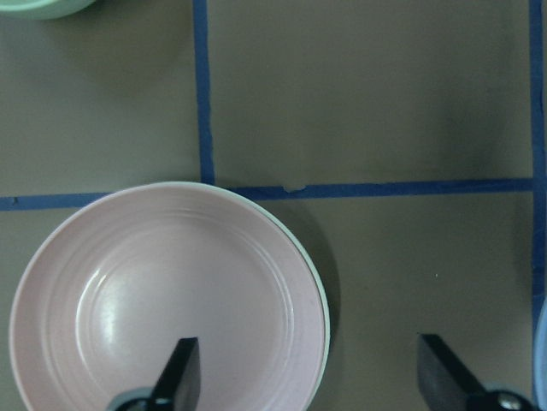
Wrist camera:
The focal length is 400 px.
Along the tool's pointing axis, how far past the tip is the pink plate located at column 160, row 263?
13.2 centimeters
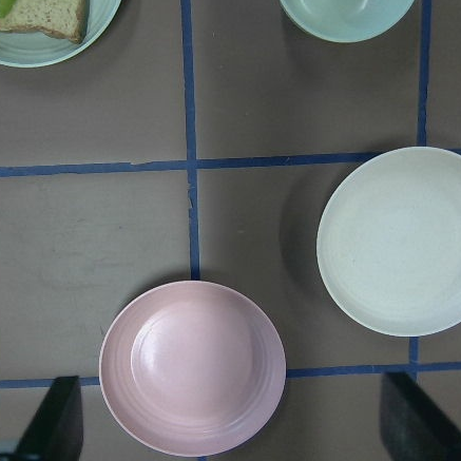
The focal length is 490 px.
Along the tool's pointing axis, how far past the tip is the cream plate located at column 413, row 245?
36.3 centimeters
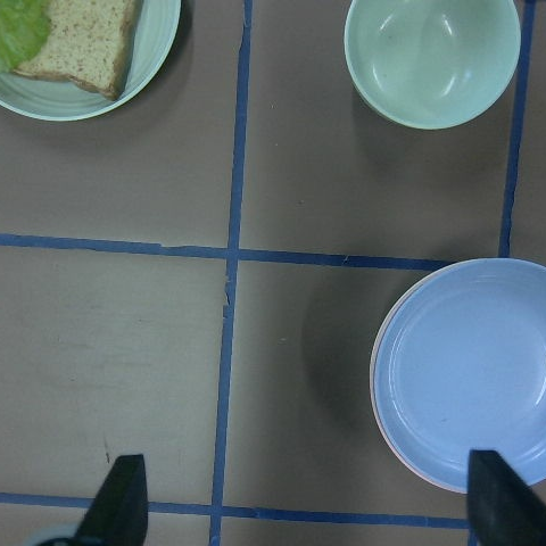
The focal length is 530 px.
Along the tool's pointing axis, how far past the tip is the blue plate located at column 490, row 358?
30.9 centimeters
